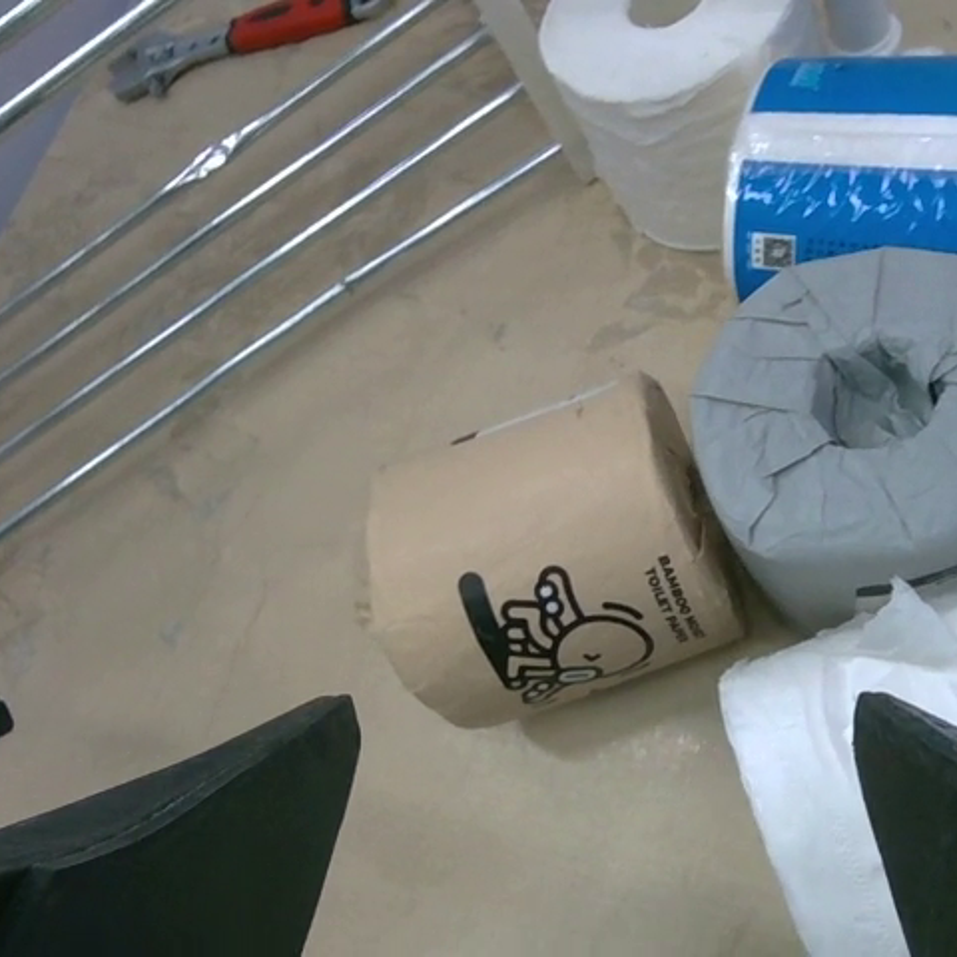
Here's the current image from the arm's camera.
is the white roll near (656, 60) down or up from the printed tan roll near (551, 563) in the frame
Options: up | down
up
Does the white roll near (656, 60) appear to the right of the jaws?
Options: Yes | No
Yes
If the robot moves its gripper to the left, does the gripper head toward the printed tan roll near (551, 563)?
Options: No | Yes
Yes
